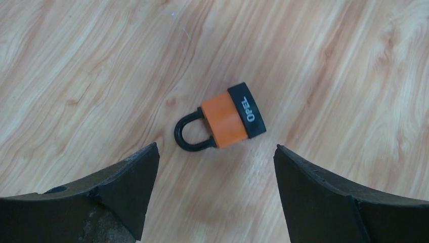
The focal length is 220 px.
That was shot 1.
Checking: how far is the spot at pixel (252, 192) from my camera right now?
19.6 centimetres

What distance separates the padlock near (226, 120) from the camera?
17.8 centimetres

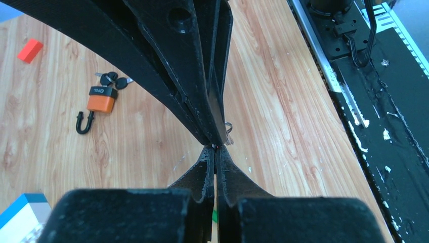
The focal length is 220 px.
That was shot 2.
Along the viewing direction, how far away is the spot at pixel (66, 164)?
36.3 centimetres

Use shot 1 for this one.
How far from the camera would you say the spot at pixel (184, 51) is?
20.0 centimetres

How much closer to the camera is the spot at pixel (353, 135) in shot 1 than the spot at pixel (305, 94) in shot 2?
11.0 centimetres

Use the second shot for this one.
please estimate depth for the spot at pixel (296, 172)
28.8 centimetres

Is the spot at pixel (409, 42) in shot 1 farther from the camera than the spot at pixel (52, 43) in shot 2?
Nope

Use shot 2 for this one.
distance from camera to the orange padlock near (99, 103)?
36.6 centimetres

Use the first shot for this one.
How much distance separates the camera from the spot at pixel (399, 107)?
21.9 centimetres

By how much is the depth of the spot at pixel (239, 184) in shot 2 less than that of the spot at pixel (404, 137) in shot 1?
13.4 centimetres

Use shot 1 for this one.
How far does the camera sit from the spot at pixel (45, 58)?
18.7 centimetres

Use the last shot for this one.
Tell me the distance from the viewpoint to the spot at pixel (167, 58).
8.3 centimetres

